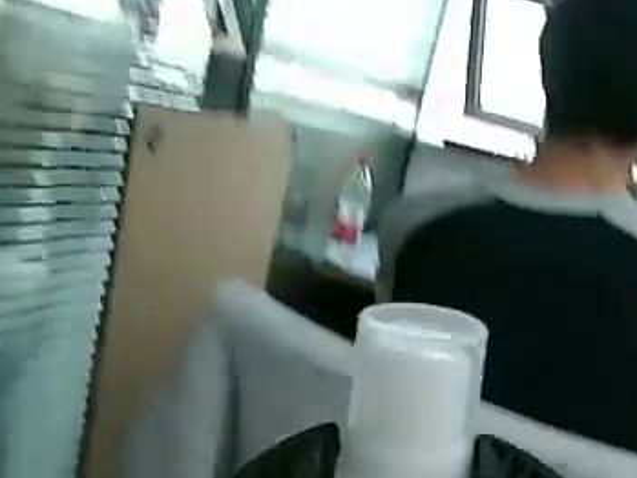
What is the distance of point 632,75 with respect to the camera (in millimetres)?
692

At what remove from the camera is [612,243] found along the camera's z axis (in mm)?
666

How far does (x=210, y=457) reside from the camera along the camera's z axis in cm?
59.9

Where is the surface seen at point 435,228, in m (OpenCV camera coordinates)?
(0.102, -0.010, 0.724)

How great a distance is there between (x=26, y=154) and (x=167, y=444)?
18.93 inches

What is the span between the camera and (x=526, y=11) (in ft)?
6.993

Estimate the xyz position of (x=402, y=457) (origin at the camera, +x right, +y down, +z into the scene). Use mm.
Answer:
(12, 32, 119)

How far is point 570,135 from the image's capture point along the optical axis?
73.3 centimetres

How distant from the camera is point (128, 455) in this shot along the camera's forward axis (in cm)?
61.6

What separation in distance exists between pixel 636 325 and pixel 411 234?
0.694 ft

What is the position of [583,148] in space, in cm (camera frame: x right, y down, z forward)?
(23.7, -8.3, 72.7)

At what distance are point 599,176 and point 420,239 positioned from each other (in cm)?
17.3

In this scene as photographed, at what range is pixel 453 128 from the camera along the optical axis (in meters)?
2.224

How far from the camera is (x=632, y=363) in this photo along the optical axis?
64.2 cm

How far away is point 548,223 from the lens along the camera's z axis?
0.687 meters
